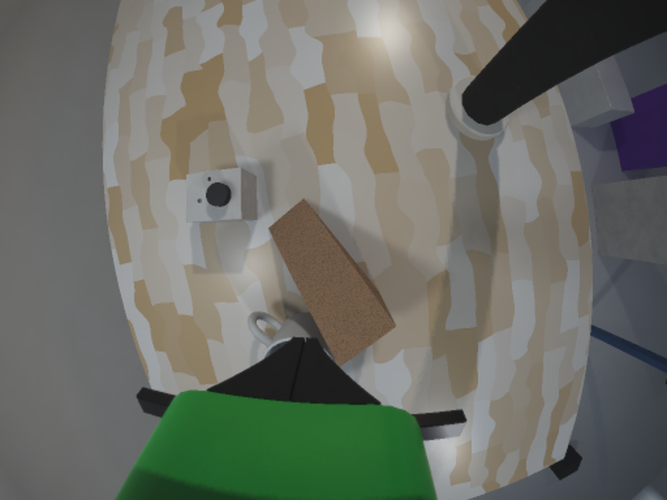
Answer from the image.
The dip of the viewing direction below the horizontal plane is 85°.
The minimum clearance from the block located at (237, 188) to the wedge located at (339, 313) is 0.017 meters.
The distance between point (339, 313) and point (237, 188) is 0.166 meters.
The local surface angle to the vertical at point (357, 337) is 48°.
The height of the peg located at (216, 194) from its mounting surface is 0.012 meters.
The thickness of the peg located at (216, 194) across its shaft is 0.025 meters.
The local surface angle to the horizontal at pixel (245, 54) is 0°.
